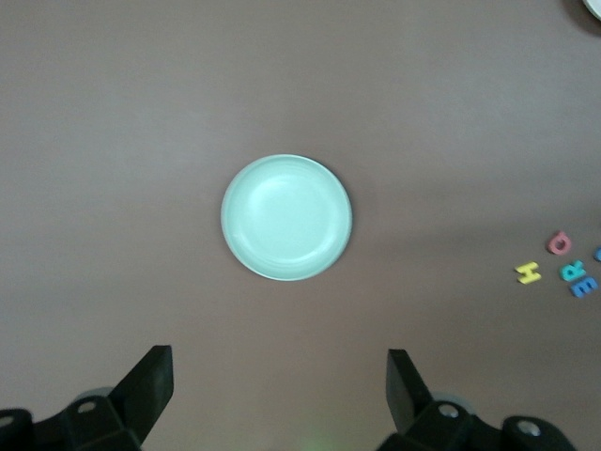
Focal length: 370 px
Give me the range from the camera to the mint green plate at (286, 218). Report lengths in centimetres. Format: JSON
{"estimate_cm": 59.1}
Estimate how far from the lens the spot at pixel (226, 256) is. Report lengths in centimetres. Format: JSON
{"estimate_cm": 60.6}
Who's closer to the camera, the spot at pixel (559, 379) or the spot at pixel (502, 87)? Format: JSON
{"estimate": "spot at pixel (502, 87)"}
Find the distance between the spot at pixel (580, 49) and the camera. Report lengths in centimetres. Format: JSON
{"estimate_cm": 54.9}
